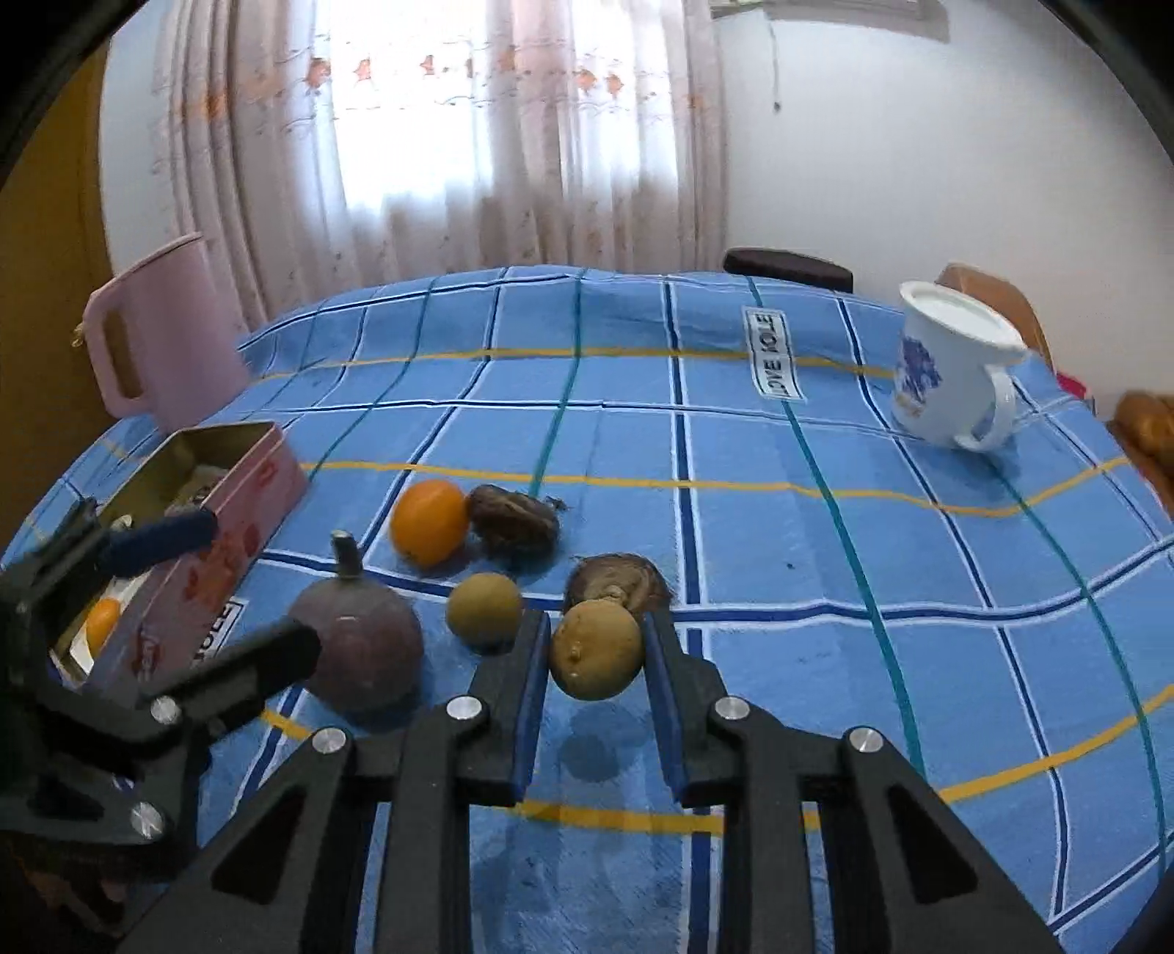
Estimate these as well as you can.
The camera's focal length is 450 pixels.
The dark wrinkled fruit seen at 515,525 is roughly 3.7 cm across.
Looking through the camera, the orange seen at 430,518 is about 18.1 cm away.
